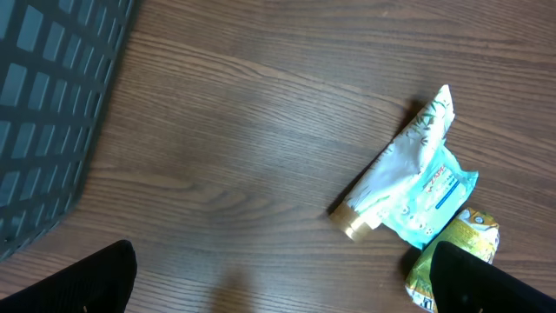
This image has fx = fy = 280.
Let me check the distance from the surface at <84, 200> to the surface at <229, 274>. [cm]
20
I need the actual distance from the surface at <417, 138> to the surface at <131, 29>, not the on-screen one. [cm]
37
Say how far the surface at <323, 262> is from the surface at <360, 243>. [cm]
6
